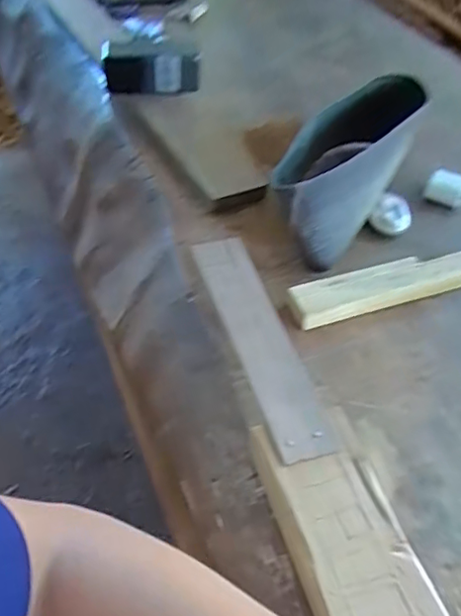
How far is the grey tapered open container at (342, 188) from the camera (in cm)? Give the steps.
Opposite edges: (414, 77), (299, 249)
Actual size: about 22.5 cm
Size in the image = sqrt((414 - 299)^2 + (249 - 77)^2) = 207 px
Focal length: about 580 px
Distance from the camera = focal length * actual size / size in the image = 580 * 22.5 / 207 = 63.0 cm
